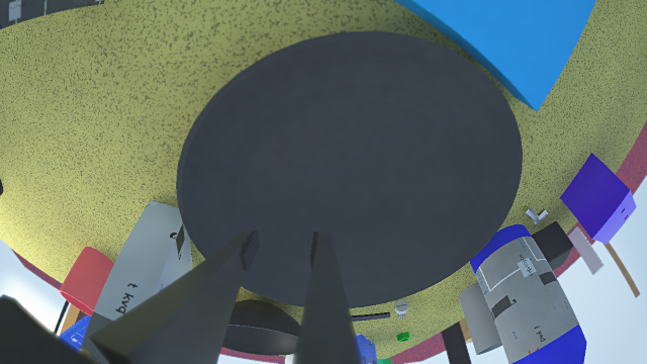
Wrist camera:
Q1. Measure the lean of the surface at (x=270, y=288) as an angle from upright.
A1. Roughly 62 deg

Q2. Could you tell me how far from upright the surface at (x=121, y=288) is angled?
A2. Roughly 0 deg

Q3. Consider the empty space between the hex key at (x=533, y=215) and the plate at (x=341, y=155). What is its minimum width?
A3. Roughly 4 cm

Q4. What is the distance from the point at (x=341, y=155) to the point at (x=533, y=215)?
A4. Roughly 18 cm

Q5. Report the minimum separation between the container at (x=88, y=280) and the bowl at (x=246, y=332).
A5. Roughly 11 cm

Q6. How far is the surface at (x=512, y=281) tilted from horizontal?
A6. Roughly 90 deg

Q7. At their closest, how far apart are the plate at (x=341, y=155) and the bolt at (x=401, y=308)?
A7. Roughly 4 cm

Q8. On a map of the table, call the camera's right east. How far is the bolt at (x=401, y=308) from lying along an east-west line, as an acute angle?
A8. Roughly 75 deg

